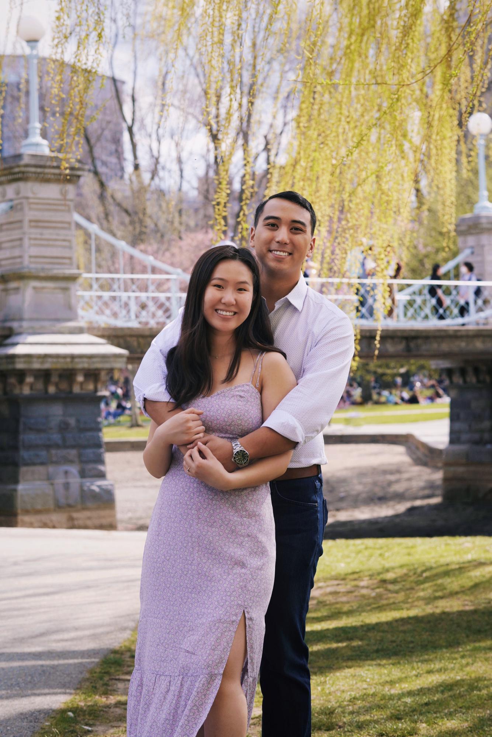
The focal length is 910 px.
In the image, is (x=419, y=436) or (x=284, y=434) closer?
(x=284, y=434)

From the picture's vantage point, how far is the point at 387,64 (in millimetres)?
3496

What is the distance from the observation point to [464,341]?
14.5 meters

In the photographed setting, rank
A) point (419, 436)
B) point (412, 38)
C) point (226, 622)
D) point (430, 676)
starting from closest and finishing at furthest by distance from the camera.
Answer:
1. point (226, 622)
2. point (412, 38)
3. point (430, 676)
4. point (419, 436)

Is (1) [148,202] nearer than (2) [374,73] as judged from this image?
No

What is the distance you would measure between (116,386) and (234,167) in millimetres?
16756

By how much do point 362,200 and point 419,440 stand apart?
60.9 feet

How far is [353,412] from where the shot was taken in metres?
30.7

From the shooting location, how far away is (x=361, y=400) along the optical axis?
34.9m

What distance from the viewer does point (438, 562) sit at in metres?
7.90

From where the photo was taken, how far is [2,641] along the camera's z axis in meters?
4.44

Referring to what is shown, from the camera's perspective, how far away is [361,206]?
4.22m

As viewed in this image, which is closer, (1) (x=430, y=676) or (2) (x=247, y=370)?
(2) (x=247, y=370)

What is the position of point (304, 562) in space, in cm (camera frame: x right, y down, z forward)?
(16, 53, 248)

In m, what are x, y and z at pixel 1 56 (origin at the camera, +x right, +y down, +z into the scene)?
(-0.92, -1.17, 3.41)

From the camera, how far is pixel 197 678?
2113 mm

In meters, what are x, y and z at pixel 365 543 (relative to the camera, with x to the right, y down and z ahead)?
(1.29, 1.89, 9.80)

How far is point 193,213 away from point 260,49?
2470 cm

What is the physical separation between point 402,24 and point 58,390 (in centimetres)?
810

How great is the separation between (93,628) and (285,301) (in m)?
2.89

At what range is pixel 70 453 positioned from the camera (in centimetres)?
1086

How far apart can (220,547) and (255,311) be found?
620 mm

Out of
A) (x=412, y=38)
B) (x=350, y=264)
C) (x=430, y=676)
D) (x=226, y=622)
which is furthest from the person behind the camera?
(x=350, y=264)
